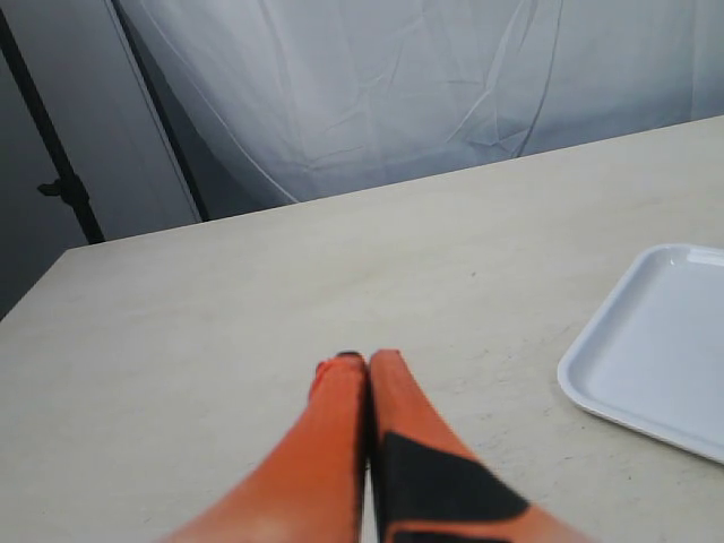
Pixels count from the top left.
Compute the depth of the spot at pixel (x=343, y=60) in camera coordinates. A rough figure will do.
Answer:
73cm.
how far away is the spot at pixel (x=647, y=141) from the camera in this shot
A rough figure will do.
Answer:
68cm.
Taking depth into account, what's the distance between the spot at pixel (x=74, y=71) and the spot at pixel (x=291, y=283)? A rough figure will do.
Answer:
50cm.
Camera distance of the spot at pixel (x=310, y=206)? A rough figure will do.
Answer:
73cm.
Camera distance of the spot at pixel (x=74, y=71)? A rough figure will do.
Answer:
80cm.
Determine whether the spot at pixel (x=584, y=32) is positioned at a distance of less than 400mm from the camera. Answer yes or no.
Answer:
No.
